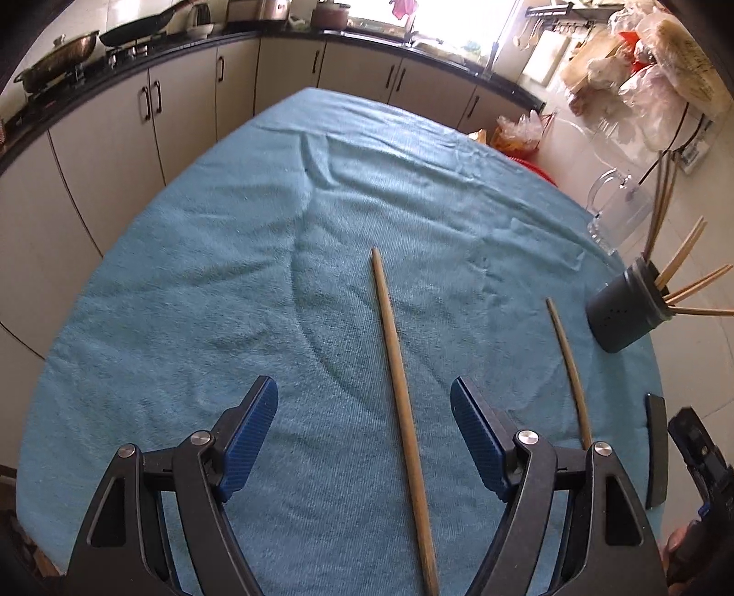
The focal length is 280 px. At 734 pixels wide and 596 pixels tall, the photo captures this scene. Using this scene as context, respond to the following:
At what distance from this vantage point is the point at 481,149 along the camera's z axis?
0.42 m

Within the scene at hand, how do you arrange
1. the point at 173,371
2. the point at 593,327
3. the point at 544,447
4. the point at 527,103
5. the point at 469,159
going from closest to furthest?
the point at 544,447
the point at 173,371
the point at 593,327
the point at 469,159
the point at 527,103

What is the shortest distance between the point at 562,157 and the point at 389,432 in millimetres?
1176

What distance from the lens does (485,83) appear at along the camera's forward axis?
36.30 inches

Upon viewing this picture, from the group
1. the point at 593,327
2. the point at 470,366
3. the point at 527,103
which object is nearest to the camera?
the point at 470,366

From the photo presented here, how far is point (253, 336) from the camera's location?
15.4 centimetres

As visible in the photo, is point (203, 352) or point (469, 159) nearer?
point (203, 352)

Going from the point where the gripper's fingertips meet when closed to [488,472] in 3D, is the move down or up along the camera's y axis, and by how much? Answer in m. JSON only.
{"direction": "down", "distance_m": 0.017}

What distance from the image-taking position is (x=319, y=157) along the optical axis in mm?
269

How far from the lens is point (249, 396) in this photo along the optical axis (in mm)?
93

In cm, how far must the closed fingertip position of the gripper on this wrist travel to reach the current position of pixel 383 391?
3.3

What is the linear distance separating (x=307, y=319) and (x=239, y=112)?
1499 millimetres

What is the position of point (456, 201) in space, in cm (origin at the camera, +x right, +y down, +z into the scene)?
(10.3, -11.7, 28.9)

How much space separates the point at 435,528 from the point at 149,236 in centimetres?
27.7

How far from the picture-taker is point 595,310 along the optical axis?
24.6 centimetres

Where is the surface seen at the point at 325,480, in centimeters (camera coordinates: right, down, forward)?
(-2.0, 8.9, 12.3)

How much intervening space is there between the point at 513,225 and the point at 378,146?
0.19 meters

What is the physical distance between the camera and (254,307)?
164mm

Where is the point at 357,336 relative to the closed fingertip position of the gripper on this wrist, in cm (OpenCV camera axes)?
(-0.4, -1.6, 4.2)

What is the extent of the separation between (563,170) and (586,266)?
2.528 ft

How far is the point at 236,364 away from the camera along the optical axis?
5.64 inches

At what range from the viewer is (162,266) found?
0.16m

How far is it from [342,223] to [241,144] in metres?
0.17

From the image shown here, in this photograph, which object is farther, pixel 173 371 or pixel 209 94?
pixel 209 94

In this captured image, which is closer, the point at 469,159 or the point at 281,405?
the point at 281,405

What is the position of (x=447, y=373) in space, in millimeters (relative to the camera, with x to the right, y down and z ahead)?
(54, 44, 175)

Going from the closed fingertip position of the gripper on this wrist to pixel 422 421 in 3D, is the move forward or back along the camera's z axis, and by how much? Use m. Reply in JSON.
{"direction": "forward", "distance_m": 0.023}
